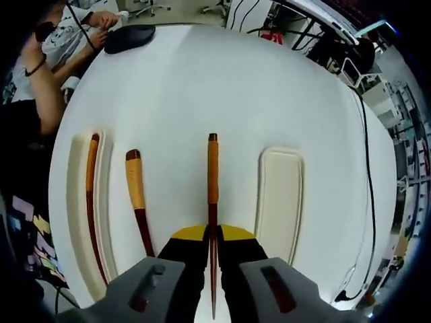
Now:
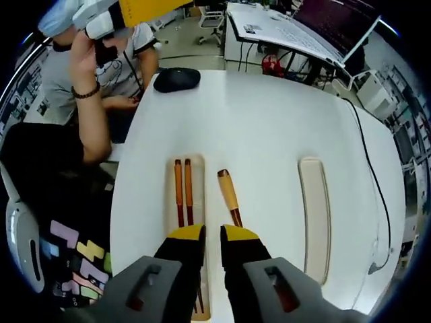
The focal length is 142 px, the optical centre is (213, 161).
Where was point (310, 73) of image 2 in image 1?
[313, 50]
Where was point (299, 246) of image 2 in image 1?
hidden
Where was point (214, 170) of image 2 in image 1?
[124, 149]
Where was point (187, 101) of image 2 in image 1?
[128, 61]
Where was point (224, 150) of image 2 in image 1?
[143, 121]
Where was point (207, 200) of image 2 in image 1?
[110, 187]
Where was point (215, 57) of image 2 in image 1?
[217, 27]
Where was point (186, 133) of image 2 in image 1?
[110, 99]
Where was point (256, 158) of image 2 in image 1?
[185, 136]
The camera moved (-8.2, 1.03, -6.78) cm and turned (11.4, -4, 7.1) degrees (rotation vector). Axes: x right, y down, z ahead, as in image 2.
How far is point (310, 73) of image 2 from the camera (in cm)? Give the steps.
In image 1: (313, 50)
Lens distortion: too large to triangulate
Estimated depth: about 36.3 cm
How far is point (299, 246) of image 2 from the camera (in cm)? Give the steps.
In image 1: hidden, so can't triangulate
Estimated depth: about 15.3 cm
